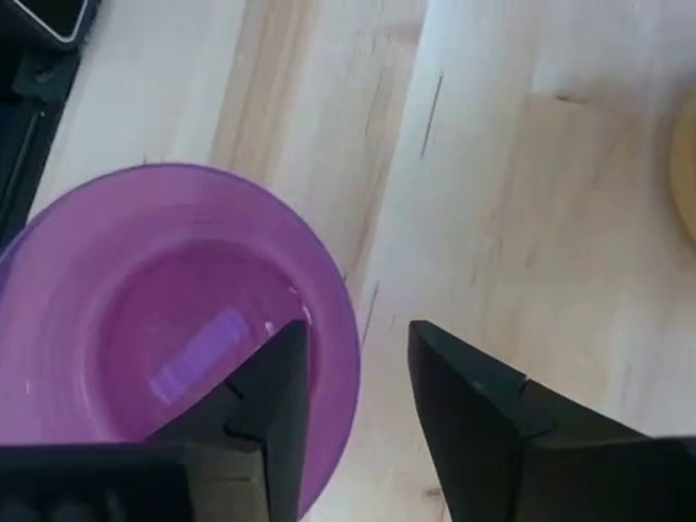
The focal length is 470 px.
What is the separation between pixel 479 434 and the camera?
74 millimetres

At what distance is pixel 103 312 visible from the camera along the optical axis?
174 millimetres

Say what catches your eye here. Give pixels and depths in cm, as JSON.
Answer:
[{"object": "purple bowl", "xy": [154, 326], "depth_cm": 17.5}]

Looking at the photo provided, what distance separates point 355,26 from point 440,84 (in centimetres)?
4.2

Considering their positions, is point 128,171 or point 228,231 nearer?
point 128,171

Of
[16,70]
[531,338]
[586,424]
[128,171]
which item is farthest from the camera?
[16,70]

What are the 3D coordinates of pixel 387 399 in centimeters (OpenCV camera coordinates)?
(1.4, 5.0, 16.9)

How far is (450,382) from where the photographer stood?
0.275 feet

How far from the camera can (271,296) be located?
17.4 cm

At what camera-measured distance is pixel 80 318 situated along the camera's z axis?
16.9cm

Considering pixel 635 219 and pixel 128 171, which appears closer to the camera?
pixel 128 171

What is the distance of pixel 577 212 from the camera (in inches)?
6.88

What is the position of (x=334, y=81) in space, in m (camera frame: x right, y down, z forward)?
(-0.006, -0.071, 0.187)

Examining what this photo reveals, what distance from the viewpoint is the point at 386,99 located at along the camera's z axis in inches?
7.28

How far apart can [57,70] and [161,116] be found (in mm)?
50

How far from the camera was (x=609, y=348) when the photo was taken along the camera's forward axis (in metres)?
0.17

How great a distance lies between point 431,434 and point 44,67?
20.7 centimetres

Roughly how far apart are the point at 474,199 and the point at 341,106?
0.06 meters
